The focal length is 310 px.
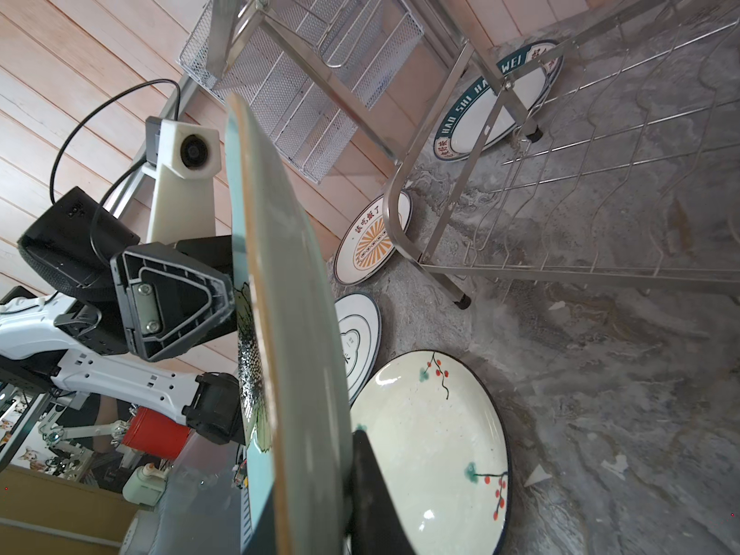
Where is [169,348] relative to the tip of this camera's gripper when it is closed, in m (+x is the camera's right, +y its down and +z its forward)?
(-0.101, -0.012, 0.068)

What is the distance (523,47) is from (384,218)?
1.385ft

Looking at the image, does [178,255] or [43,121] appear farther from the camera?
[43,121]

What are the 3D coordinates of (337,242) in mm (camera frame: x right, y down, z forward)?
(-89, -84, 789)

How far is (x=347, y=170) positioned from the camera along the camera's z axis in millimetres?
725

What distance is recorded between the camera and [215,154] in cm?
19.6

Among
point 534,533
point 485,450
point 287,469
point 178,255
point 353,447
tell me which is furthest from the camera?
point 485,450

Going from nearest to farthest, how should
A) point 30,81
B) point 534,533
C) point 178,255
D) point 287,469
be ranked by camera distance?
1. point 287,469
2. point 178,255
3. point 534,533
4. point 30,81

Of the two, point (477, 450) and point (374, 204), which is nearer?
point (477, 450)

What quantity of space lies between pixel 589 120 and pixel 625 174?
0.099 m

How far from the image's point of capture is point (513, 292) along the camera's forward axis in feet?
1.134

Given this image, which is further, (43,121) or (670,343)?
(43,121)

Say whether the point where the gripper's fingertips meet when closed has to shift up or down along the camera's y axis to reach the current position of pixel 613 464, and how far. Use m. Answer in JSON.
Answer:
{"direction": "down", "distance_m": 0.064}

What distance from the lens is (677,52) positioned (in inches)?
13.71

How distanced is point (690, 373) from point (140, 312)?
338 millimetres

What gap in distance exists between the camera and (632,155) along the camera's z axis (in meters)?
0.324

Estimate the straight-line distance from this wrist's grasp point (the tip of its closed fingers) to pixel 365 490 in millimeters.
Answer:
27

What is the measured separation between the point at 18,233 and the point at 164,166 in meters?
0.667

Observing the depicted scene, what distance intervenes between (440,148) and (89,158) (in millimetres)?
676

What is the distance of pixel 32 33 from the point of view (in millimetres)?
448

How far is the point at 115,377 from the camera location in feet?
1.300

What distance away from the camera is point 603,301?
28.1 centimetres

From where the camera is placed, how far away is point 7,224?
51.8cm

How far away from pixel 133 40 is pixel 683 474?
84.8 cm

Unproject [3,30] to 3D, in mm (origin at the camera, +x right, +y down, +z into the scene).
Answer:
(-612, -388, 432)

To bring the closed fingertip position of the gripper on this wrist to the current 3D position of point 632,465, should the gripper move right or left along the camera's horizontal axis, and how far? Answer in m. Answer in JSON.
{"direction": "right", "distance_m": 0.175}

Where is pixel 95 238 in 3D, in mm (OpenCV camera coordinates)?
(-199, -26, 199)
